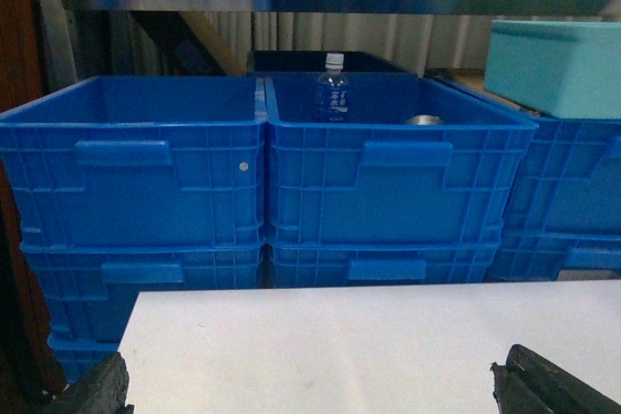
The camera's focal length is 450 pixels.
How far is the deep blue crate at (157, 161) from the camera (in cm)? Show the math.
Actual size: about 29.2 cm
Edges: (2, 160), (262, 162)
Size in the image = sqrt((262 - 2)^2 + (162 - 160)^2) = 260 px
Depth = focal length * actual size / size in the image = 450 * 29.2 / 260 = 50.5 cm
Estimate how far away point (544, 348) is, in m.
0.497
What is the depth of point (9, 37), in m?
0.785
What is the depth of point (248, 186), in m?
0.534
